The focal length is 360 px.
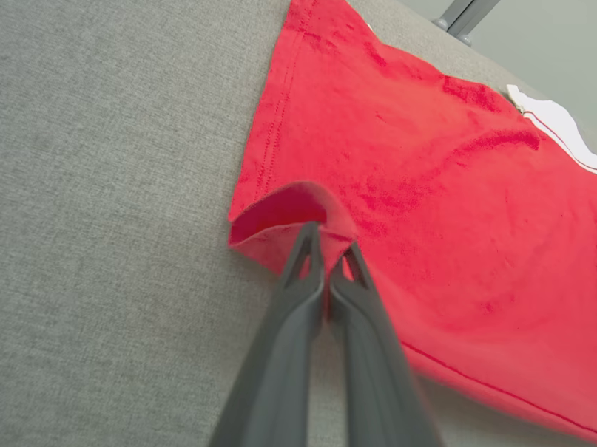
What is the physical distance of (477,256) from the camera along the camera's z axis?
25.4 centimetres

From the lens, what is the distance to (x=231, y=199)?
0.20 m

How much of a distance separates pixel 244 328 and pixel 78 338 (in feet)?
0.23

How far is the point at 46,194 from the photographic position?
16.7 cm

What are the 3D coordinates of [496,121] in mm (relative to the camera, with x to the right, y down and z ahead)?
(179, -92, 312)

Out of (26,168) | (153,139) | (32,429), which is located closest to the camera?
(32,429)

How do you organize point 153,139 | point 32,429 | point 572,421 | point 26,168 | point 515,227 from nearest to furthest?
point 32,429 → point 26,168 → point 153,139 → point 572,421 → point 515,227

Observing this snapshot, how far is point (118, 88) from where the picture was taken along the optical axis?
19.8 cm

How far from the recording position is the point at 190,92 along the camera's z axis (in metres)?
0.21

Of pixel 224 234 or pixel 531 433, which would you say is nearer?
pixel 224 234

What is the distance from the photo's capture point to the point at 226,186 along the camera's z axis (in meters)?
0.20

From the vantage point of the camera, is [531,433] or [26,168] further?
[531,433]

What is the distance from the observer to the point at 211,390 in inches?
6.64

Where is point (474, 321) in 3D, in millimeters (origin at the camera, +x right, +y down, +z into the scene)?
(117, 65, 233)

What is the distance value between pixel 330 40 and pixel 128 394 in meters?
0.26

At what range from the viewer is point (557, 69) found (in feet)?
2.44

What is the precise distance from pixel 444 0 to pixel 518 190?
570 mm

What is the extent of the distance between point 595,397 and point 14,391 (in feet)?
1.16

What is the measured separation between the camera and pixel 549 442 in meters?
0.23

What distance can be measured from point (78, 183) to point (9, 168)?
0.03 meters

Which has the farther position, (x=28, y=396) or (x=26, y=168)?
(x=26, y=168)

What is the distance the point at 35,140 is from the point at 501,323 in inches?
11.64

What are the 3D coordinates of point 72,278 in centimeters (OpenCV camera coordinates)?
(-9.8, 2.4, 16.0)
